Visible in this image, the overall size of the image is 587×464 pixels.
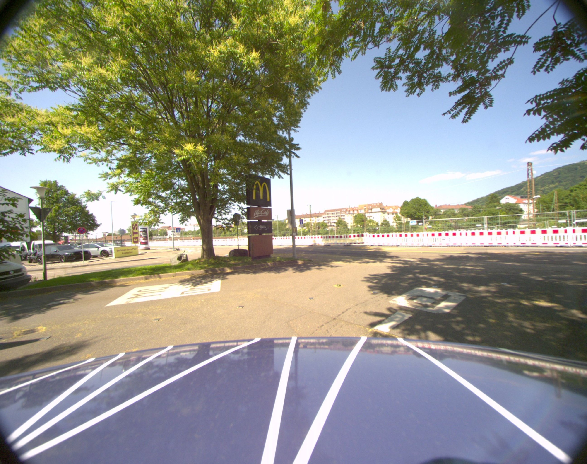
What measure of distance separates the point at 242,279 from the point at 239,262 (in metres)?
3.06

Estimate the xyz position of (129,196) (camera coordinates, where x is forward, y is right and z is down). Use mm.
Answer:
(11170, -8946, -2049)

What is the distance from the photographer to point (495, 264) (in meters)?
8.73

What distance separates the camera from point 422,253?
1271 cm

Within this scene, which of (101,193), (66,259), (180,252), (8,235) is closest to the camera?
(8,235)

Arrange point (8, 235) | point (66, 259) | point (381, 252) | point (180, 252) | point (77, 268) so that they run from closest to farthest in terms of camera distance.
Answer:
point (8, 235) → point (381, 252) → point (77, 268) → point (66, 259) → point (180, 252)

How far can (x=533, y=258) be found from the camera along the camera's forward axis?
931cm

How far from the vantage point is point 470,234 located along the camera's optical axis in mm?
13561

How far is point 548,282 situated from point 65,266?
94.8ft

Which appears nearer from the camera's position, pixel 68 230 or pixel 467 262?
pixel 467 262

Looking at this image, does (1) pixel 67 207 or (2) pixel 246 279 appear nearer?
(2) pixel 246 279

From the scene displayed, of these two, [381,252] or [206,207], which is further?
[381,252]

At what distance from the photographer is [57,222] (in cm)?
5169

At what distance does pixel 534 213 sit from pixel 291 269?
40.7 m

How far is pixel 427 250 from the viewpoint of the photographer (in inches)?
543

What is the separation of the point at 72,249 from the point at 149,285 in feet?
74.0

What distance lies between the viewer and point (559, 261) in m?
8.50

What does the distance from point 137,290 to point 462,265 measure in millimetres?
12283

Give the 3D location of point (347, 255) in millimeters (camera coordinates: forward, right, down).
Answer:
(13962, 3603, 1455)

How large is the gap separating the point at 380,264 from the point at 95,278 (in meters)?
12.1

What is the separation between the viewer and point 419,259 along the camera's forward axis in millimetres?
10952

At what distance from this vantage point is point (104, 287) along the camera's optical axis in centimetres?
672

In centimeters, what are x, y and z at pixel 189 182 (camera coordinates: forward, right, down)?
(936, -476, -235)
